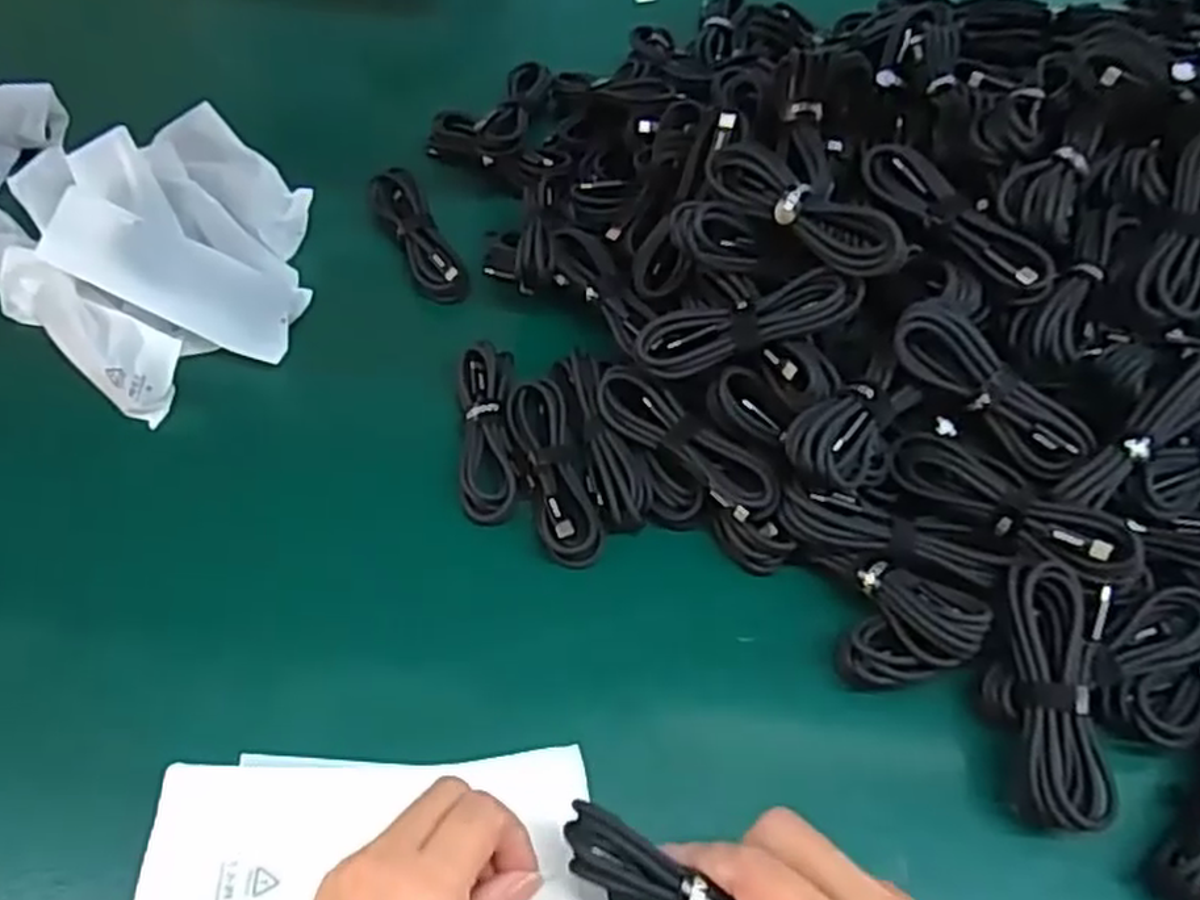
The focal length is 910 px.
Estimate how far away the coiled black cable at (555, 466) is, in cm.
49.5
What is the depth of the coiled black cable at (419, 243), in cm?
60.2
